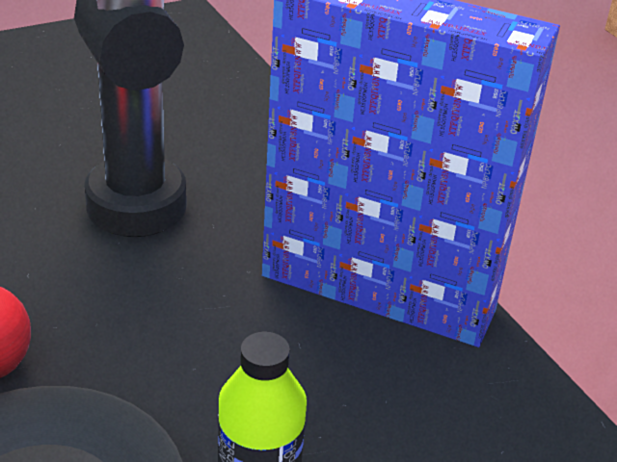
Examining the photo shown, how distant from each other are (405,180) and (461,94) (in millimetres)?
92

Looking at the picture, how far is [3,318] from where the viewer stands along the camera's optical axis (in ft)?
2.60

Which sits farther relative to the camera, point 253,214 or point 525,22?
point 253,214

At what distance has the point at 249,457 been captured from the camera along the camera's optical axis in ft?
2.22

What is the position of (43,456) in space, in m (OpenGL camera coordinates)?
(-0.191, -0.163, -0.766)

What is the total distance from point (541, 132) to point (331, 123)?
2.16 meters

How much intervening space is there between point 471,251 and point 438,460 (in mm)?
164

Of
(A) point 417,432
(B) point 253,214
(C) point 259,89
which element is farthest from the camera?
(C) point 259,89

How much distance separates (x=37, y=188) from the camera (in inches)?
40.50

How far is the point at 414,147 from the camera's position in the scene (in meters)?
0.80

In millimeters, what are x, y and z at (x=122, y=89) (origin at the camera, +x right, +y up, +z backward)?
(-157, 120, -901)

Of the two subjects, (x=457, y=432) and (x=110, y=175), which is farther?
(x=110, y=175)

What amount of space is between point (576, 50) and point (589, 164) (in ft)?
2.09

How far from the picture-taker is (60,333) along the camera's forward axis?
0.87 meters

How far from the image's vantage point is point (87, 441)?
0.78 metres

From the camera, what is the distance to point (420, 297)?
88.4 cm

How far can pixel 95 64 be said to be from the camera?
1.22m
